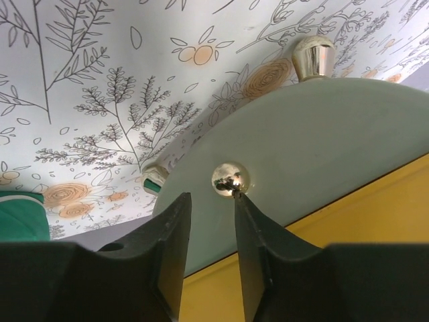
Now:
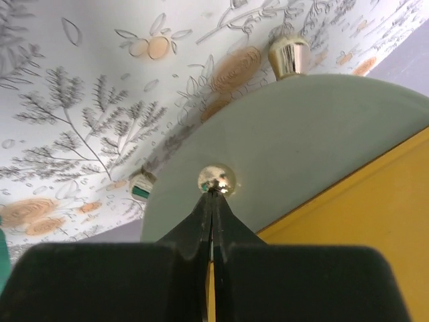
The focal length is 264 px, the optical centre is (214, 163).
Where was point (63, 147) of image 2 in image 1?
[107, 137]
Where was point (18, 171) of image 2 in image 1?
[66, 156]
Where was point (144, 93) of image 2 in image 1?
[184, 94]
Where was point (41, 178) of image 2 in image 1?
[83, 164]
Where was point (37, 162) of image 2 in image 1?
[83, 149]
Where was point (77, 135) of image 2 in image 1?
[121, 127]
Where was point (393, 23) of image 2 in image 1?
[421, 43]
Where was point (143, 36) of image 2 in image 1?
[192, 44]
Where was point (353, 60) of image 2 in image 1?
[378, 75]
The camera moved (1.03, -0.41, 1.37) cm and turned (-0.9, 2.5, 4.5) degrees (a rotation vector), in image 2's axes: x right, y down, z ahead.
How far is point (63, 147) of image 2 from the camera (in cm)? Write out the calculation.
Match in image 1: (107, 137)
Lens distortion: small
Corrected for the turn = (107, 137) rotated by (0.9, -2.5, -4.5) degrees = (91, 141)
Disparity in x = 91 - 63 = 28 px
Pixels from centre = 91 - 214 = -123 px
Depth = (focal length * move right - pixels from centre * move ahead) / disparity = (264 * 1.03 - (-123) * 1.37) / 28 = (271.92 - (-168.51)) / 28 = 440.43 / 28 = 15.7 cm
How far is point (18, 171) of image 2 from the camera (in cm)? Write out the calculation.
Match in image 1: (66, 156)
Lens distortion: small
Corrected for the turn = (66, 156) rotated by (0.9, -2.5, -4.5) degrees = (50, 164)
Disparity in x = 50 - 18 = 32 px
Pixels from centre = 50 - 214 = -164 px
Depth = (focal length * move right - pixels from centre * move ahead) / disparity = (264 * 1.03 - (-164) * 1.37) / 32 = (271.92 - (-224.68)) / 32 = 496.6 / 32 = 15.5 cm
